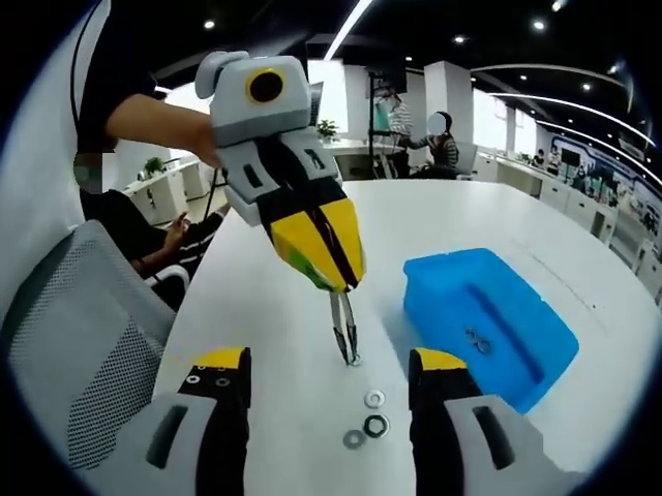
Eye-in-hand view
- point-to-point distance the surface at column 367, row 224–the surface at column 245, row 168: 11.5 inches
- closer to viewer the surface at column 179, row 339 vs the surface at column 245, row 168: The surface at column 245, row 168
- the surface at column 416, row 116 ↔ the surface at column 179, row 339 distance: 196.7 inches
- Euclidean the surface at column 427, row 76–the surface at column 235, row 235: 191.1 inches
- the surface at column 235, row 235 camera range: 15.0 inches
